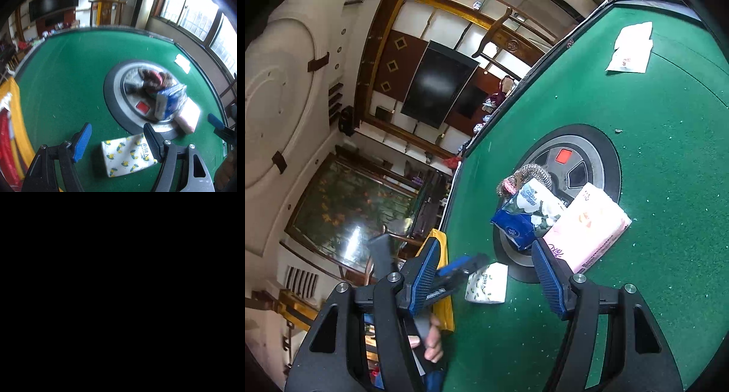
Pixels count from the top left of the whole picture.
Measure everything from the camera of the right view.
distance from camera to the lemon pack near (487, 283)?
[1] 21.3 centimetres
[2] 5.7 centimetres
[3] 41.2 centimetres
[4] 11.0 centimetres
1

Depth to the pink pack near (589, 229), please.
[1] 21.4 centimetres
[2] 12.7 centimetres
2

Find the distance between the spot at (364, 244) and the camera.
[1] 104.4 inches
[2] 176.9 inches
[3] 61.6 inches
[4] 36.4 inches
1

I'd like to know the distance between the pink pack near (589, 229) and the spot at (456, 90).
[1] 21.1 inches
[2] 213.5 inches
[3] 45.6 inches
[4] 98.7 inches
4

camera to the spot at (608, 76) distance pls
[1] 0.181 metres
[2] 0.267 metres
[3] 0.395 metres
1

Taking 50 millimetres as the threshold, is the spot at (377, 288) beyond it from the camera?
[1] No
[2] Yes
2

